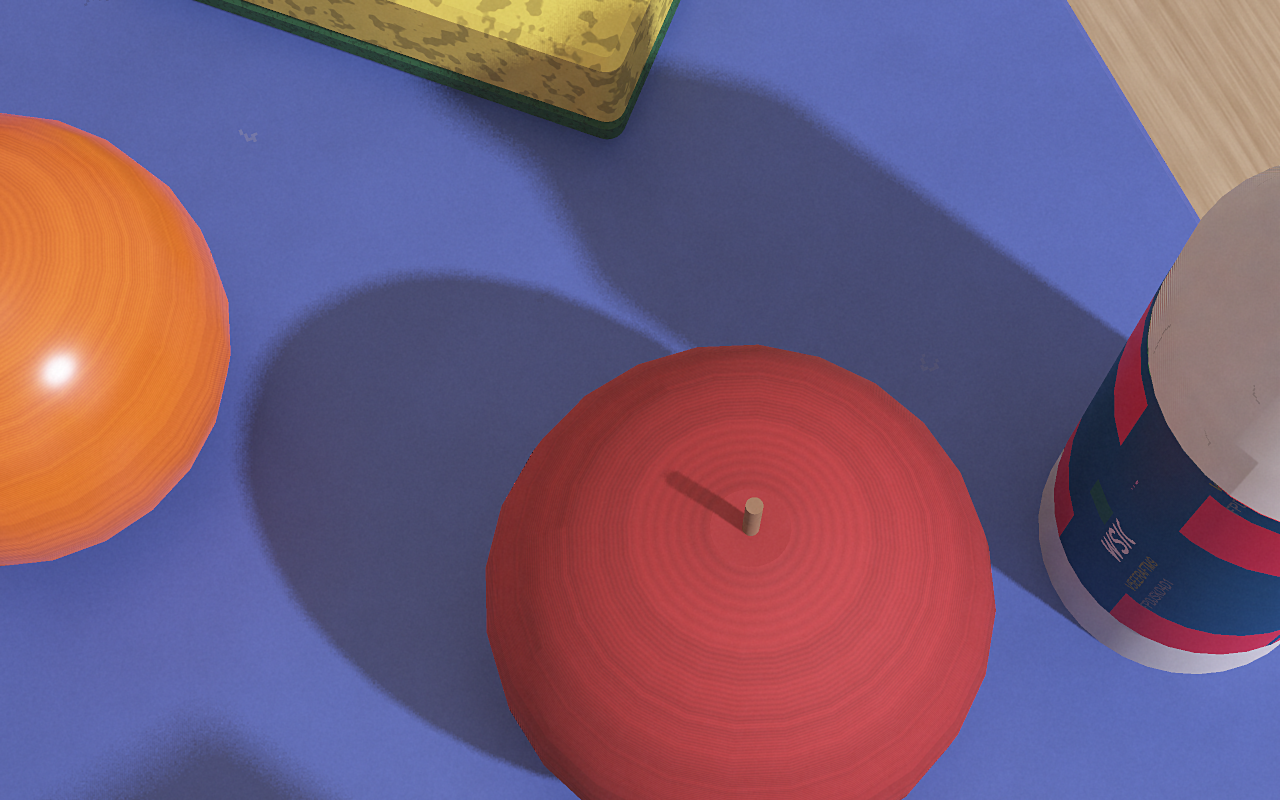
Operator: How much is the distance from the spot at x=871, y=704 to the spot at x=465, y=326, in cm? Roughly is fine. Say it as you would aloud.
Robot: Thirteen centimetres
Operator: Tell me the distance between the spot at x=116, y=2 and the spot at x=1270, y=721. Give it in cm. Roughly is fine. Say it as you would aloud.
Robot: Twenty-six centimetres
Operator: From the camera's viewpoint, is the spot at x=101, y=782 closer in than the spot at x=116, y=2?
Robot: Yes
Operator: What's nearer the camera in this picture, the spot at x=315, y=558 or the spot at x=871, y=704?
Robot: The spot at x=871, y=704
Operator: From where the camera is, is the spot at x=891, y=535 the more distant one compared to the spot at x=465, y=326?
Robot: No
